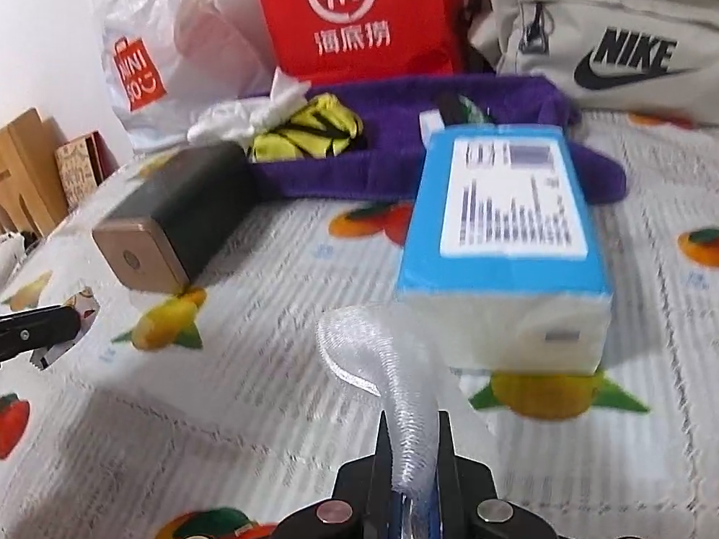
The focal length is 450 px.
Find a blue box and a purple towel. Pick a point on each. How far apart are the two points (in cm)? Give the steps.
Blue box: pixel (503, 267), depth ≈ 17.8 cm
Purple towel: pixel (386, 170), depth ≈ 31.7 cm
Gap in the image plane ≈ 10.3 cm
Depth gap = 31.7 - 17.8 = 13.9 cm
Total distance = √(gap in the image plane² + depth gap²) = √(10.3² + 13.9²) = 17.3 cm
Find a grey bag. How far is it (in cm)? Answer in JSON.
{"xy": [647, 43], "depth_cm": 35.7}
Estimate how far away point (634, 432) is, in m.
0.174
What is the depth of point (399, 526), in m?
0.080
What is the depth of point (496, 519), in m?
0.075
